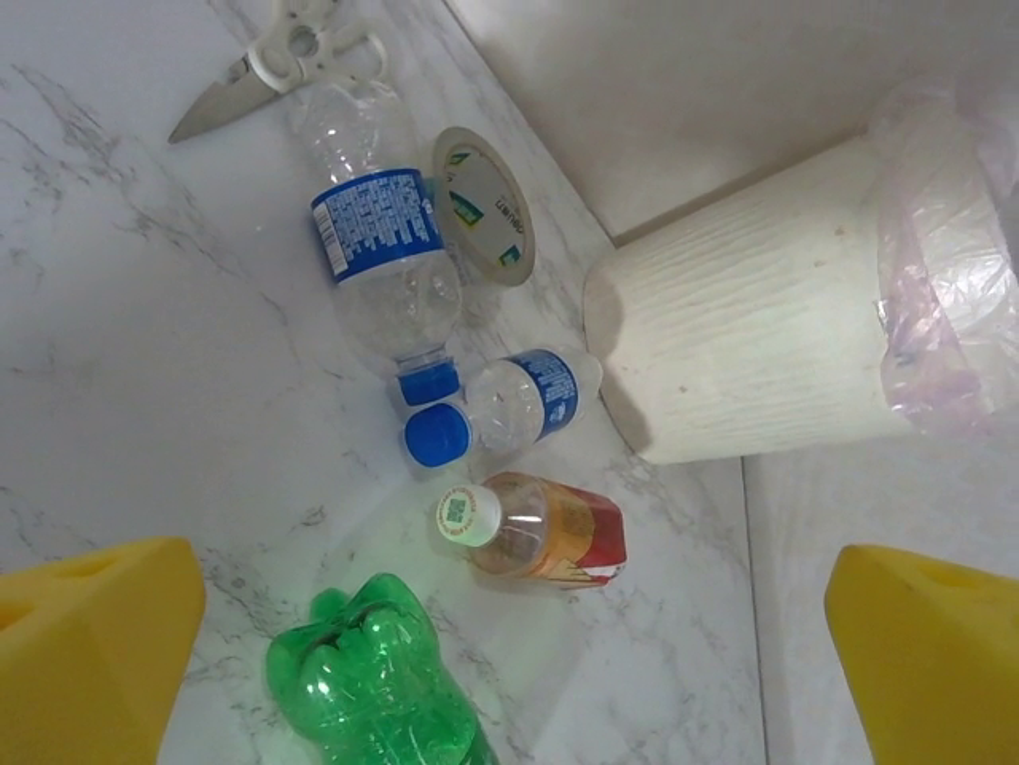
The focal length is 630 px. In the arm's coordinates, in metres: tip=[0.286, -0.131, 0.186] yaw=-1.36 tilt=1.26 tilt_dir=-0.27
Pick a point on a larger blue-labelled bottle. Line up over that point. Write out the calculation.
Larger blue-labelled bottle: pixel (394, 271)
Spot straight below the gripper: (30, 628)
Offset right in the picture ≈ 0.080 m
Offset up in the picture ≈ 0.163 m
Picture right, in the arm's axes = (cos(yaw), sin(yaw)) = (cos(-1.36), sin(-1.36)) = (0.209, -0.978)
Picture up, in the arm's axes = (-sin(yaw), cos(yaw)) = (0.978, 0.209)
Move = offset right × picture right + offset up × picture up = 0.080 × (0.209, -0.978) + 0.163 × (0.978, 0.209) = (0.176, -0.044) m
New position = tip + move = (0.286, -0.131) + (0.176, -0.044) = (0.462, -0.175) m
Distance to move = √(0.176² + (-0.044)²) = 0.181 m
Lined up already (within 0.02 m)? 0.181 ≥ 0.02, so no
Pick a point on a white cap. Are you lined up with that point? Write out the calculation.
White cap: pixel (468, 513)
Spot straight below the gripper: (30, 628)
Offset right in the picture ≈ 0.155 m
Offset up in the picture ≈ 0.067 m
Picture right, in the arm's axes = (cos(yaw), sin(yaw)) = (cos(-1.36), sin(-1.36)) = (0.209, -0.978)
Picture up, in the arm's axes = (-sin(yaw), cos(yaw)) = (0.978, 0.209)
Move = offset right × picture right + offset up × picture up = 0.155 × (0.209, -0.978) + 0.067 × (0.978, 0.209) = (0.098, -0.138) m
New position = tip + move = (0.286, -0.131) + (0.098, -0.138) = (0.384, -0.269) m
Distance to move = √(0.098² + (-0.138)²) = 0.169 m
Lined up (within 0.02 m)? 0.169 ≥ 0.02, so no
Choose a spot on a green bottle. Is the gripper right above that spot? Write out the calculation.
Green bottle: pixel (359, 678)
Spot straight below the gripper: (30, 628)
Offset right in the picture ≈ 0.087 m
Offset up in the picture ≈ -0.010 m
Picture right, in the arm's axes = (cos(yaw), sin(yaw)) = (cos(-1.36), sin(-1.36)) = (0.209, -0.978)
Picture up, in the arm's axes = (-sin(yaw), cos(yaw)) = (0.978, 0.209)
Move = offset right × picture right + offset up × picture up = 0.087 × (0.209, -0.978) + (-0.010) × (0.978, 0.209) = (0.008, -0.087) m
New position = tip + move = (0.286, -0.131) + (0.008, -0.087) = (0.294, -0.218) m
Distance to move = √(0.008² + (-0.087)²) = 0.087 m
Lined up (within 0.02 m)? 0.087 ≥ 0.02, so no
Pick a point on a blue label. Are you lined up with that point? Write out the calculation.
Blue label: pixel (376, 219)
Spot straight below the gripper: (30, 628)
Offset right in the picture ≈ 0.062 m
Offset up in the picture ≈ 0.182 m
Picture right, in the arm's axes = (cos(yaw), sin(yaw)) = (cos(-1.36), sin(-1.36)) = (0.209, -0.978)
Picture up, in the arm's axes = (-sin(yaw), cos(yaw)) = (0.978, 0.209)
Move = offset right × picture right + offset up × picture up = 0.062 × (0.209, -0.978) + 0.182 × (0.978, 0.209) = (0.191, -0.023) m
New position = tip + move = (0.286, -0.131) + (0.191, -0.023) = (0.477, -0.154) m
Distance to move = √(0.191² + (-0.023)²) = 0.192 m
Lined up (within 0.02 m)? 0.192 ≥ 0.02, so no
